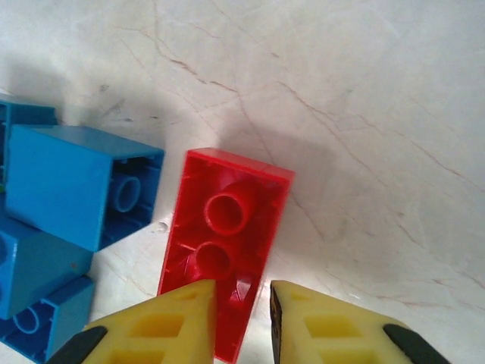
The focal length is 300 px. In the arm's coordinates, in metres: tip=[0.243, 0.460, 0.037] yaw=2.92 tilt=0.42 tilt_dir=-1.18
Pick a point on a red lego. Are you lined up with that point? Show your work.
Red lego: pixel (228, 228)
Going straight down, the gripper lands at: (245, 292)
Gap right in the picture ≈ -0.003 m
Gap up in the picture ≈ 0.023 m
Picture right, in the arm's axes = (cos(yaw), sin(yaw)) = (cos(2.92), sin(2.92)) = (-0.976, 0.220)
Picture up, in the arm's axes = (-sin(yaw), cos(yaw)) = (-0.220, -0.976)
Move = gap right * picture right + gap up * picture up = -0.003 * (-0.976, 0.220) + 0.023 * (-0.220, -0.976) = (-0.002, -0.023) m
Target = tip + move = (0.243, 0.460) + (-0.002, -0.023) = (0.241, 0.437) m
Length of the move = sqrt((-0.002)^2 + (-0.023)^2) = 0.023 m
Lined up (within 0.02 m)? 0.023 >= 0.02, so no
